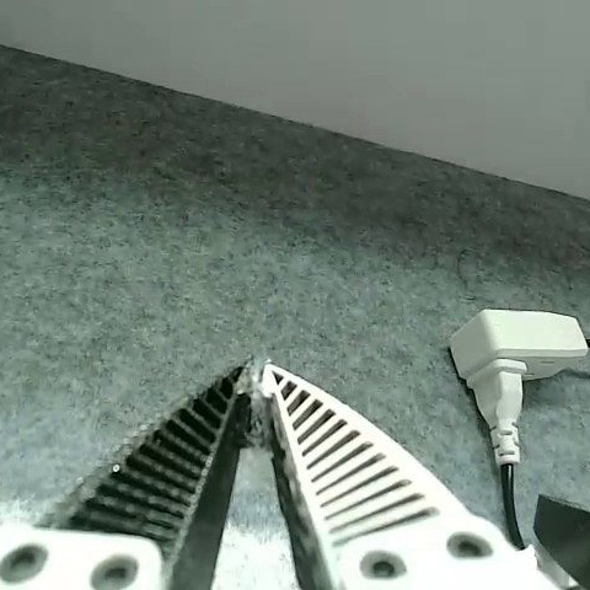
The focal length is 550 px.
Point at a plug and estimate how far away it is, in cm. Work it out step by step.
Position in the image: (503, 349)
Edges: (476, 397), (588, 348)
Apparent span = √((588 − 476)² + (397 − 348)²) = 122 px
Physical span ≈ 5.1 cm
Distance = focal length × physical span / apparent span = 550 × 5.1 / 122 = 23.0 cm
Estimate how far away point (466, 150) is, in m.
0.336
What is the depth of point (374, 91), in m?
0.309
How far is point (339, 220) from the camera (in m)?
0.277
